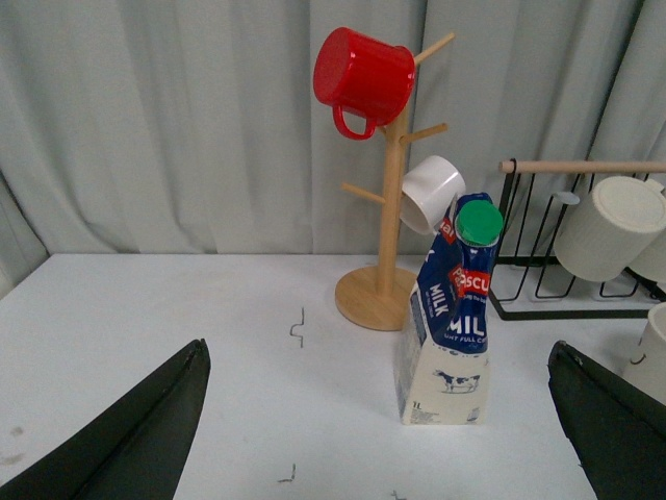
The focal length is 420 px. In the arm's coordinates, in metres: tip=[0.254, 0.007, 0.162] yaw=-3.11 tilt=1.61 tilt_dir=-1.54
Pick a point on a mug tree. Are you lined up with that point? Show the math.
Mug tree: pixel (389, 233)
Spot straight below the gripper: below the image
Error right in the image: about 0.059 m
Error up in the image: about 0.351 m
Image right, in the arm's axes = (cos(yaw), sin(yaw)) = (cos(-3.11), sin(-3.11)) = (-1.000, -0.032)
Image up, in the arm's axes = (-sin(yaw), cos(yaw)) = (0.032, -1.000)
Move = error right * image right + error up * image up = 0.059 * (-1.000, -0.032) + 0.351 * (0.032, -1.000) = (-0.048, -0.353) m
Target = tip + move = (0.254, 0.007) + (-0.048, -0.353) = (0.206, -0.346) m
Distance to move = sqrt((-0.048)^2 + (-0.353)^2) = 0.356 m
Lined up (within 0.02 m)? 0.356 >= 0.02, so no
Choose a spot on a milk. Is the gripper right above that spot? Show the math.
Milk: pixel (446, 349)
Spot straight below the gripper: below the image
Error right in the image: about 0.079 m
Error up in the image: about 0.159 m
Image right, in the arm's axes = (cos(yaw), sin(yaw)) = (cos(-3.11), sin(-3.11)) = (-1.000, -0.032)
Image up, in the arm's axes = (-sin(yaw), cos(yaw)) = (0.032, -1.000)
Move = error right * image right + error up * image up = 0.079 * (-1.000, -0.032) + 0.159 * (0.032, -1.000) = (-0.074, -0.162) m
Target = tip + move = (0.254, 0.007) + (-0.074, -0.162) = (0.180, -0.155) m
Distance to move = sqrt((-0.074)^2 + (-0.162)^2) = 0.178 m
Lined up (within 0.02 m)? 0.178 >= 0.02, so no
